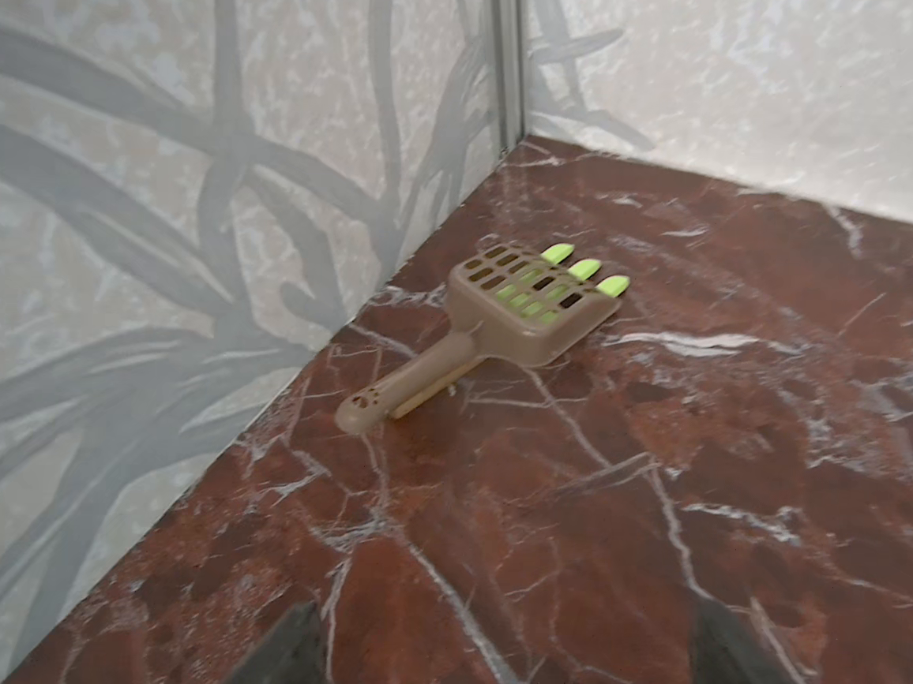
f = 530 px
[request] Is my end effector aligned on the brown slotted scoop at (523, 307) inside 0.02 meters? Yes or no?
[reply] no
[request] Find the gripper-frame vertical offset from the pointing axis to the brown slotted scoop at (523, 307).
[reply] Down: 45 millimeters.
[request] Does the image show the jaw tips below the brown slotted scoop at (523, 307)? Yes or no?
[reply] Yes.
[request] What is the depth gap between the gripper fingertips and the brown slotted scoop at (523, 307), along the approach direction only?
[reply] Roughly 229 millimeters.
